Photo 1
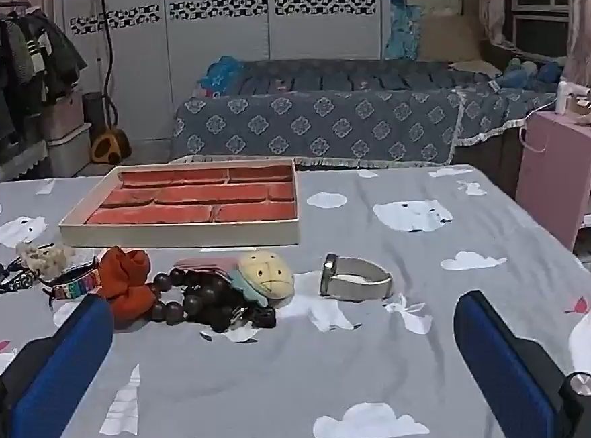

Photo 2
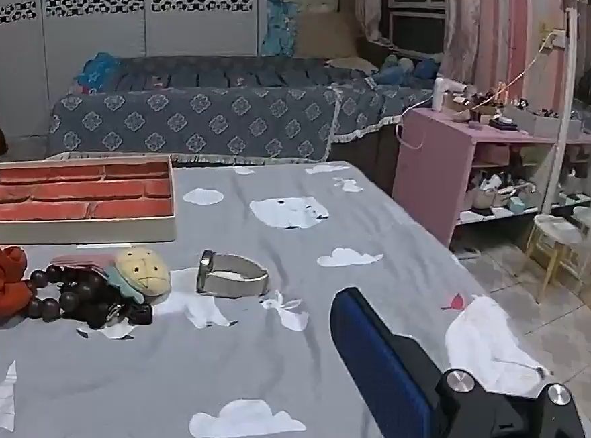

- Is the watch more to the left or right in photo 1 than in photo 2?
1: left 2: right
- 2
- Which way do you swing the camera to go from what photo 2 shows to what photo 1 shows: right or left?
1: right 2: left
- 2
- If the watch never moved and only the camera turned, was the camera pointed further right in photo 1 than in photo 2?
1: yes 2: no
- 2
